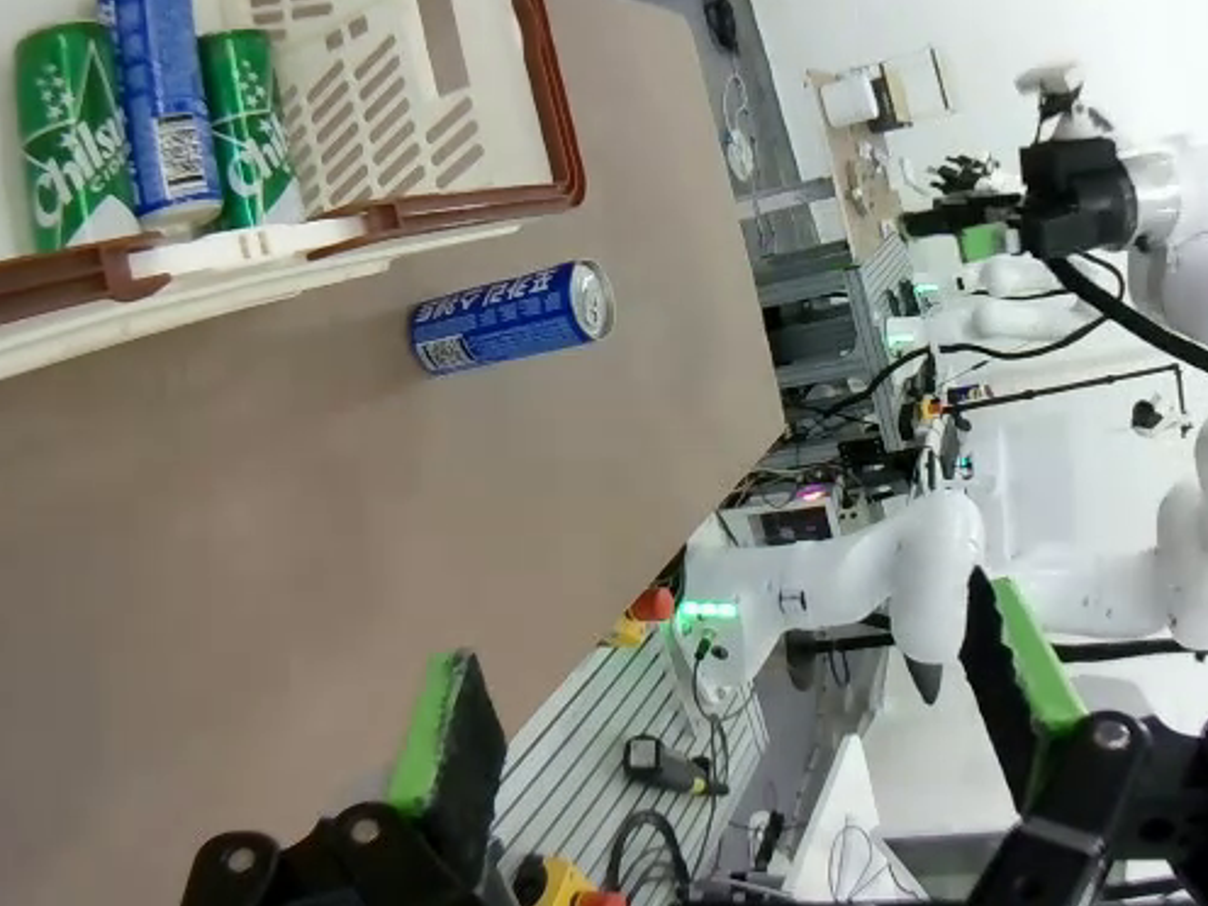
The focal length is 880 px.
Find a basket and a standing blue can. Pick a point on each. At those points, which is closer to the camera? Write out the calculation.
Basket: at (512, 88), depth ≈ 38.1 cm
Standing blue can: at (512, 312), depth ≈ 53.6 cm
Comparison: 38.1 < 53.6
Closer to the camera: basket
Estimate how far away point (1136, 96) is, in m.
3.637
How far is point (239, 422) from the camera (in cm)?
43.4
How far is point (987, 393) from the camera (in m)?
3.457
